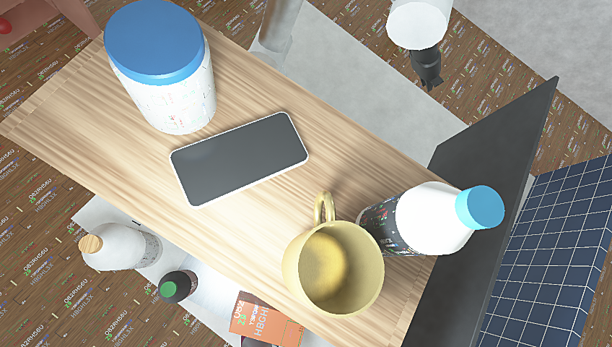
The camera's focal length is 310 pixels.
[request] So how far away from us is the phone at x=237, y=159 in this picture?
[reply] 37cm
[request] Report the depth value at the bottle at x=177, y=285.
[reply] 63cm
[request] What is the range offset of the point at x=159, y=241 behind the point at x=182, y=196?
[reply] 44cm
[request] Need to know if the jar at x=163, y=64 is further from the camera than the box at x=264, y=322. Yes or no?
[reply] no
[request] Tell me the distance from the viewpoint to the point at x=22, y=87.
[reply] 157cm
